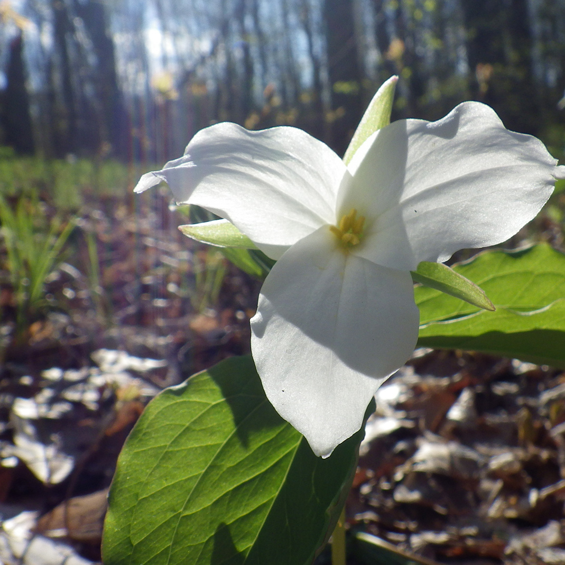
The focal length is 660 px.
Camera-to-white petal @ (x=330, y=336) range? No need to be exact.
~139 millimeters
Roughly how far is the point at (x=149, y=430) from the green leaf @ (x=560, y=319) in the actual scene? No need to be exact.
~101 millimeters
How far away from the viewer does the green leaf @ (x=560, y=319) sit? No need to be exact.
~156 millimeters
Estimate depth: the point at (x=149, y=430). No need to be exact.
~155 millimeters
